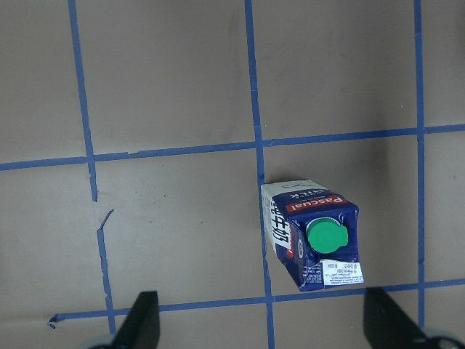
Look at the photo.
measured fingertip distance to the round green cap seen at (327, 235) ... 16.5 cm
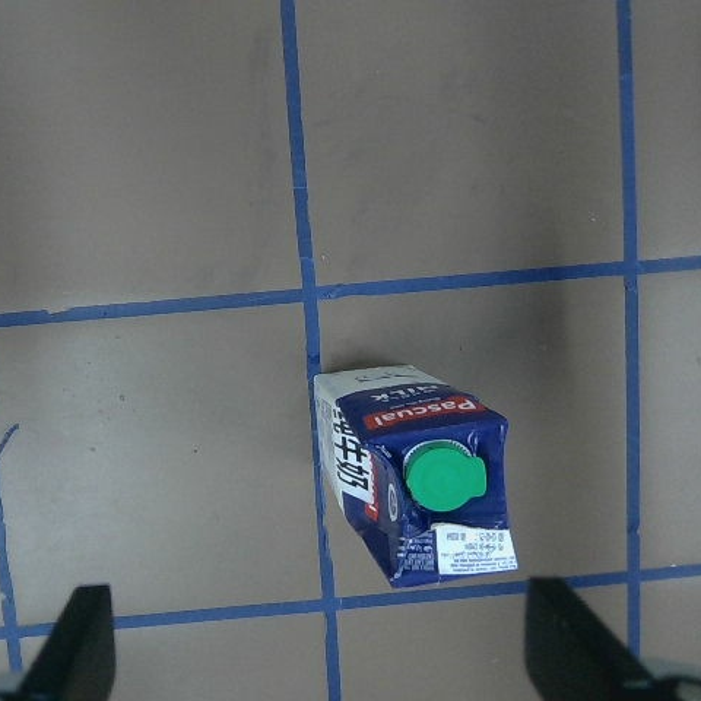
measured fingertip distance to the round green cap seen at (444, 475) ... 16.7 cm
